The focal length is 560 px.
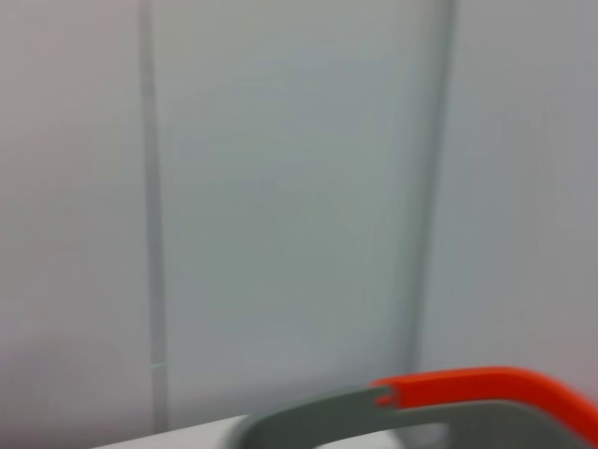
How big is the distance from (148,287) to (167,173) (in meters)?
0.134

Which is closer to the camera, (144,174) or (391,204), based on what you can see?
(144,174)

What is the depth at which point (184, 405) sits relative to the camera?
70.5 centimetres

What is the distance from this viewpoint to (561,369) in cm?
54.3

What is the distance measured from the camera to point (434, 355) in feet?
2.479

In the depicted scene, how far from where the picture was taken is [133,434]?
0.690 meters

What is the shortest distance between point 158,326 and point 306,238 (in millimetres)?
203

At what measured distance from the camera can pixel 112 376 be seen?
2.181ft

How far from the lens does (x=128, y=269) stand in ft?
2.078

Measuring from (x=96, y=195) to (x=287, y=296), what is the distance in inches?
10.00

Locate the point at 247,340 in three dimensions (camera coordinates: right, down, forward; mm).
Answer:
(-72, 140, 706)

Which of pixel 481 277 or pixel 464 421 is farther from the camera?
pixel 481 277

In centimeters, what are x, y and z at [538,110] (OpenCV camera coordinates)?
(22.4, -11.2, 54.7)

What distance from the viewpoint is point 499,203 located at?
0.604 metres

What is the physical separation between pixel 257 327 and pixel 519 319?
1.002ft

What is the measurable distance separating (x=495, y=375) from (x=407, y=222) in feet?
1.020

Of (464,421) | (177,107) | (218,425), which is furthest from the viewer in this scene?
(218,425)

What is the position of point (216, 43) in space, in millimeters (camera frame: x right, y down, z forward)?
(-91, -190, 590)

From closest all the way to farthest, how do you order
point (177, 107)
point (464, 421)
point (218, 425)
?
point (464, 421) → point (177, 107) → point (218, 425)

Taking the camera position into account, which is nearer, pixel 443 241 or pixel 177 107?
pixel 177 107

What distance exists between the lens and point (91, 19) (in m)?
0.547

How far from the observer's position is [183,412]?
27.82 inches

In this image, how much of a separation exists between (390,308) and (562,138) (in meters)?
0.329
